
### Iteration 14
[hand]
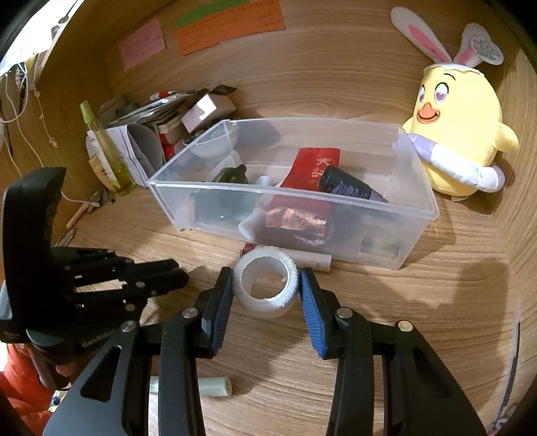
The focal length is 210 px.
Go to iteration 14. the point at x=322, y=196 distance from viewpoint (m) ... 0.130

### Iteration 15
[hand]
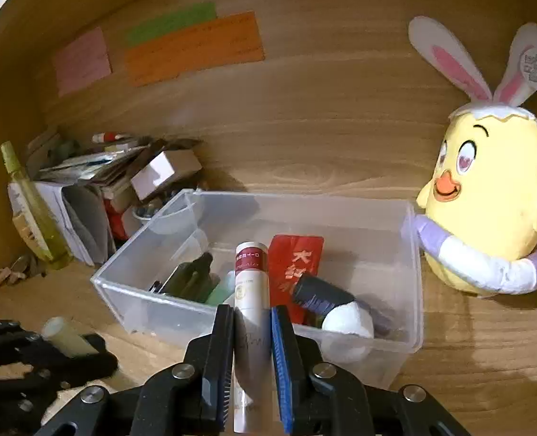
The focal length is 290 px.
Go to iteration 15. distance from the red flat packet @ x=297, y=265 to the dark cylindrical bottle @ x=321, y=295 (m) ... 0.063

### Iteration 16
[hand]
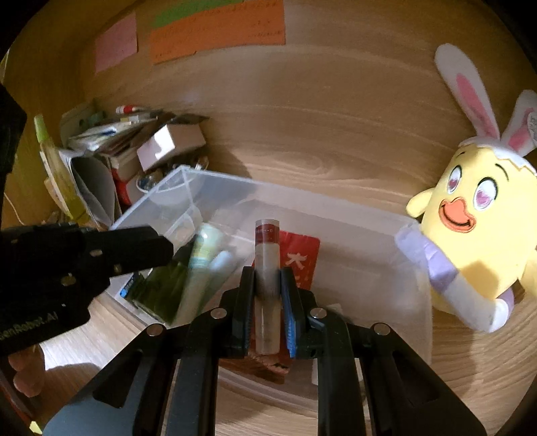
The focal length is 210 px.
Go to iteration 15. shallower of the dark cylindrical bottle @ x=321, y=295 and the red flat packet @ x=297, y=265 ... dark cylindrical bottle
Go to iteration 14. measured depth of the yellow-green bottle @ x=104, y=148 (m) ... 0.286
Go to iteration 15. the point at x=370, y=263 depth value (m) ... 0.302
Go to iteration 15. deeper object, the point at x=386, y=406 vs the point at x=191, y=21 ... point at x=191, y=21
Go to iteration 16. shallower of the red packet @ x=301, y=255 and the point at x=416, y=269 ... point at x=416, y=269
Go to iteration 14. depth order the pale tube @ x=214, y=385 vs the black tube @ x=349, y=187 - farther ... black tube
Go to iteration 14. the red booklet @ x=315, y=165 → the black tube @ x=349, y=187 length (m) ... 0.071
